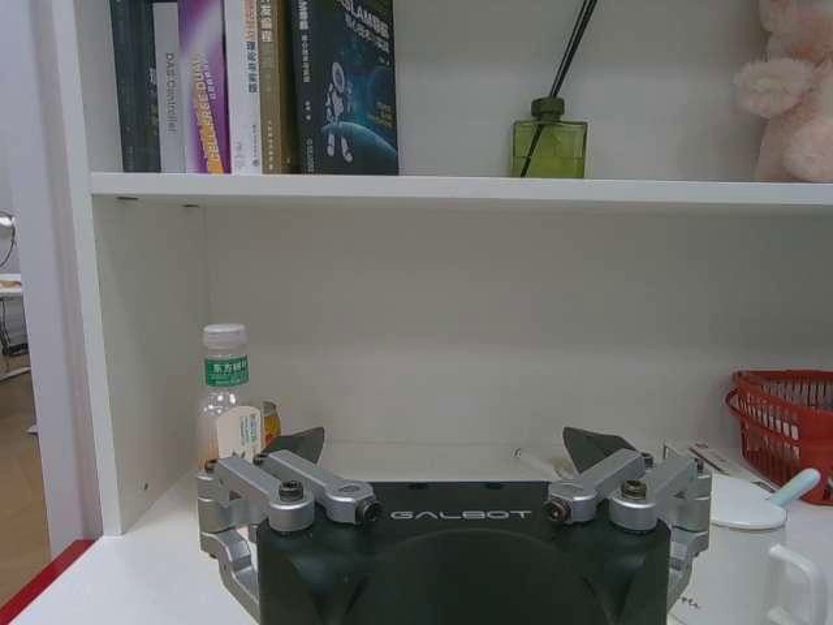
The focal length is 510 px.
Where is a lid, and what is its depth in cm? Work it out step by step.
Location: (221, 335)
Edge pixels: (203, 335), (246, 335)
Size in the image = 246 - 203 = 43 px
True size: about 3.8 cm
Distance = focal length * true size / size in the image = 510 * 3.8 / 43 = 45.1 cm
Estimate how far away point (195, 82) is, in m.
0.474
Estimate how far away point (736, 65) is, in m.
0.595
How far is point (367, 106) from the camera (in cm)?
55.9
